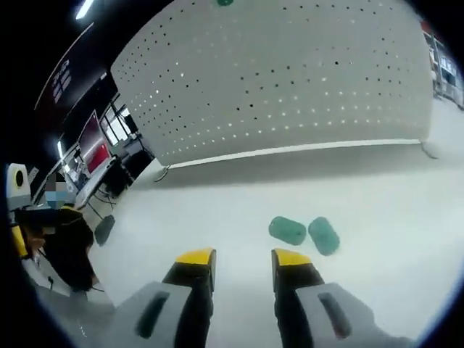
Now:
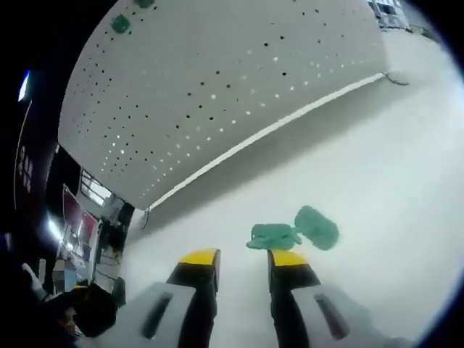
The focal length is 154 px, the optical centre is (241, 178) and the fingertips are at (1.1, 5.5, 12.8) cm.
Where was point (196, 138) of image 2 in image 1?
[235, 128]
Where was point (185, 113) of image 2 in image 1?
[235, 104]
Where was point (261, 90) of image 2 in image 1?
[303, 111]
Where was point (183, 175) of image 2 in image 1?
[212, 153]
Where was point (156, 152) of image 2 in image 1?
[196, 125]
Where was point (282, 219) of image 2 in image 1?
[298, 220]
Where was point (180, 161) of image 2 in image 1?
[214, 141]
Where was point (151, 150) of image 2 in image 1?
[193, 121]
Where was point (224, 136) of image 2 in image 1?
[260, 137]
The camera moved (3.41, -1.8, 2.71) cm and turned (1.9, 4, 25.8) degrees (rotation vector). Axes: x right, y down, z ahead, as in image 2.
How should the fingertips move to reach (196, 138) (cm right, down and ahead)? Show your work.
Match in image 1: (235, 128)
Lens distortion: too large to triangulate
Estimated depth ~ 24.1 cm
Right of the camera ~ -7.5 cm
Down from the camera ~ -6.6 cm
Offset = (right, down, depth) - fingertips = (-7.5, -6.6, 24.1) - (1.1, 5.5, 12.8) = (-8.6, -12.1, 11.3) cm
Would closing now pinch that exact spot? no
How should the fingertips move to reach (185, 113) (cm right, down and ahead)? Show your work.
Match in image 1: (235, 104)
Lens distortion: too large to triangulate
Estimated depth ~ 20.7 cm
Right of the camera ~ -8.4 cm
Down from the camera ~ -9.8 cm
Offset = (right, down, depth) - fingertips = (-8.4, -9.8, 20.7) - (1.1, 5.5, 12.8) = (-9.5, -15.3, 7.9) cm
Would closing now pinch that exact spot? no
